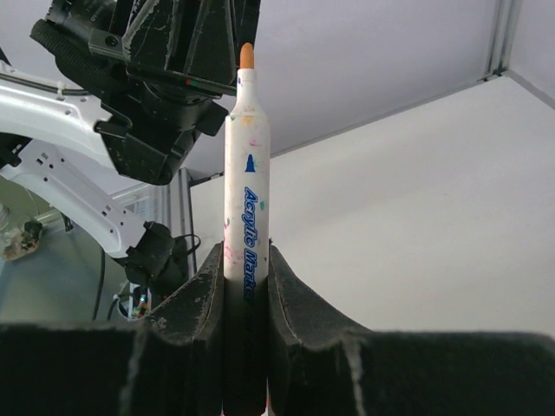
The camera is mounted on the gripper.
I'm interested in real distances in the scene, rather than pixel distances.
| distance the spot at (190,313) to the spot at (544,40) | 86.5 cm. |
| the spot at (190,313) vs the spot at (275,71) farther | The spot at (275,71). |
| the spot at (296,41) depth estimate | 71.4 cm. |
